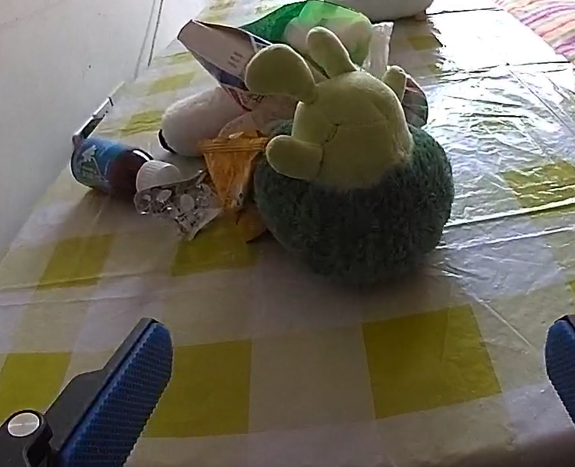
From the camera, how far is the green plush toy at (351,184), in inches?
9 inches
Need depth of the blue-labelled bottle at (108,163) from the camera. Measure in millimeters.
354 millimeters
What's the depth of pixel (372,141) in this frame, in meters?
0.22 meters
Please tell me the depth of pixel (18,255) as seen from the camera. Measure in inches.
14 inches
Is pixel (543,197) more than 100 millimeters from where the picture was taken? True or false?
true
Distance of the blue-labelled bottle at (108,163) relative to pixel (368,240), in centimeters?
23 centimeters
